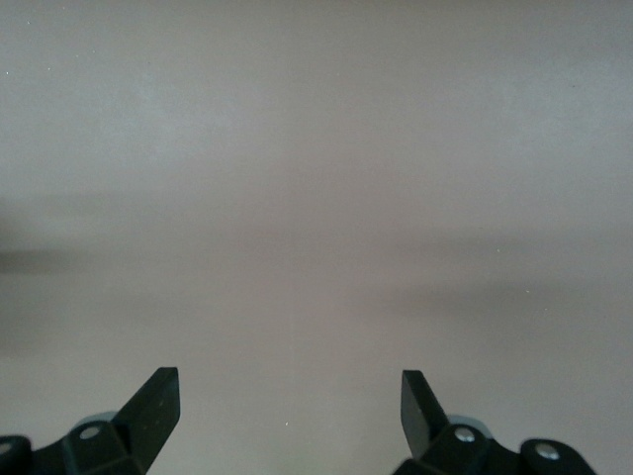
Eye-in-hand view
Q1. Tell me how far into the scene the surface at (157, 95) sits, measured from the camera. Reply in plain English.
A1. The depth at the surface at (157, 95) is 52.0 cm.

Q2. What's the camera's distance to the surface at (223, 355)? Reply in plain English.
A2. The surface at (223, 355) is at a depth of 58.9 cm.

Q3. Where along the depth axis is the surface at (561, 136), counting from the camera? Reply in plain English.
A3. Judging by eye, the surface at (561, 136) is 52.2 cm from the camera.

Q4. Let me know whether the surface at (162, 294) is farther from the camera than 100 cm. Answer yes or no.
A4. no

